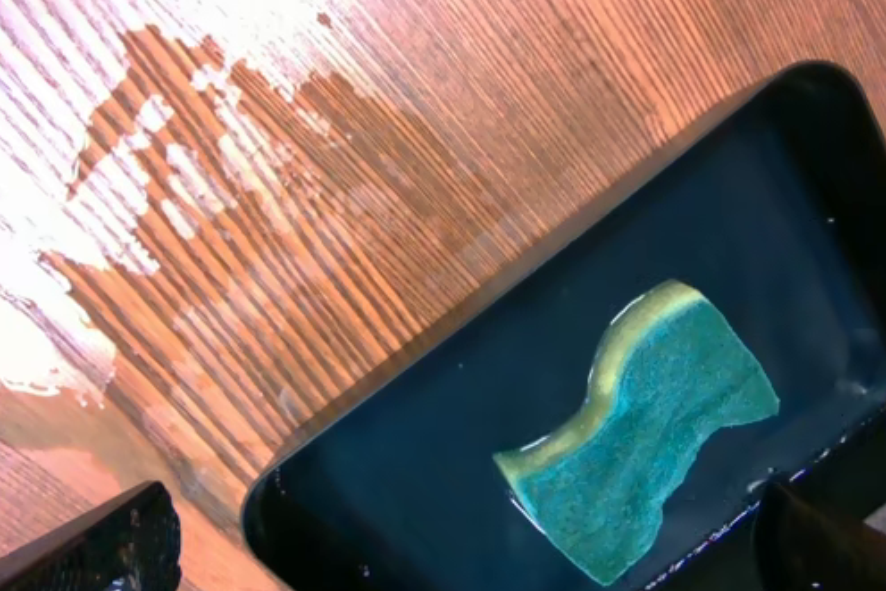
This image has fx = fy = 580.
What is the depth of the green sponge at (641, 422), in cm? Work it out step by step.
Actual size ≈ 10.8 cm
Edges: (543, 530), (729, 328)
Size in pixels = √((729 − 543)² + (530 − 328)²) = 275 px
Depth = focal length × actual size ÷ size in pixels = 580 × 10.8 ÷ 275 = 22.8 cm
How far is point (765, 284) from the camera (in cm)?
25.4
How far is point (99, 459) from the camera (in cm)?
22.8
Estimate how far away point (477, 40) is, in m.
0.214
